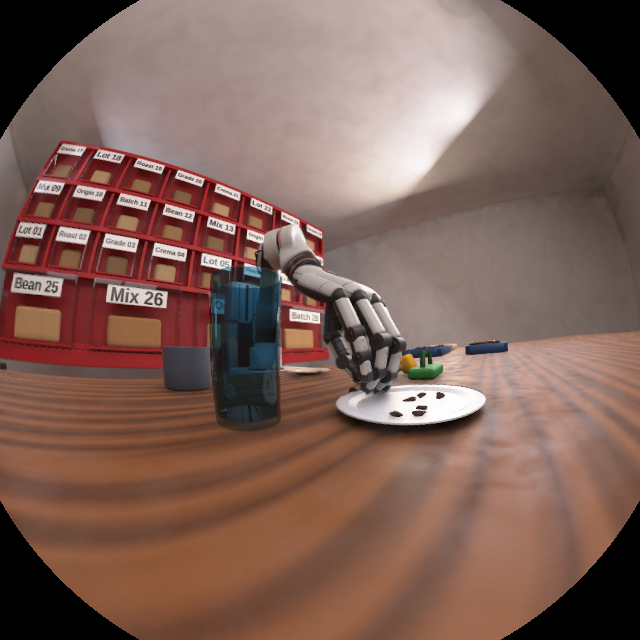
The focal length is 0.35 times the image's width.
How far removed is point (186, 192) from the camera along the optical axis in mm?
2047

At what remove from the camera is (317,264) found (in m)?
0.380

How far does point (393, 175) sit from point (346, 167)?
717 millimetres

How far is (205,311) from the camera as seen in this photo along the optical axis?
2.230m

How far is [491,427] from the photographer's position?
0.422ft

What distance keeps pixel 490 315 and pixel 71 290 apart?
547.8 cm

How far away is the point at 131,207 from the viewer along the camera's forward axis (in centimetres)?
153.8

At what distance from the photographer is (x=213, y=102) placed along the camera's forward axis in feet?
4.190

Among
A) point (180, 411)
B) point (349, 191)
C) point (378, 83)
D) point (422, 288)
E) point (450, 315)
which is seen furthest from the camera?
point (422, 288)

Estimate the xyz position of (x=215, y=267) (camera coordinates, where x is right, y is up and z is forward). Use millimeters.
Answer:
(-1153, 579, 2212)

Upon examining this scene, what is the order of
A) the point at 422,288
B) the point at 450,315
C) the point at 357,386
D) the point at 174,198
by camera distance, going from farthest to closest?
1. the point at 422,288
2. the point at 450,315
3. the point at 174,198
4. the point at 357,386

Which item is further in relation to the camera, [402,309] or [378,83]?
[402,309]

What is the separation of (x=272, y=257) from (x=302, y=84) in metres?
2.289

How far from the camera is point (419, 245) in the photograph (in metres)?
3.886

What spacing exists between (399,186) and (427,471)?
3.725 m

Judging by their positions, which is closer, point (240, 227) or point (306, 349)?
point (240, 227)

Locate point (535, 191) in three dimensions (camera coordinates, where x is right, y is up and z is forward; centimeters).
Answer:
(381.2, 227.3, 207.8)

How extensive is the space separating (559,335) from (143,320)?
556.9 cm

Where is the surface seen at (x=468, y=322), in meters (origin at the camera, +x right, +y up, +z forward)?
(2.552, -0.043, 3.218)

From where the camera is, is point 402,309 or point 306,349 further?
point 402,309

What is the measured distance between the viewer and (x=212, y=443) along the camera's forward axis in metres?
0.142

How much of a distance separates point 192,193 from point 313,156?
5.270 ft

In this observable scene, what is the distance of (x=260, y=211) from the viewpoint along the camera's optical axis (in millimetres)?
2929
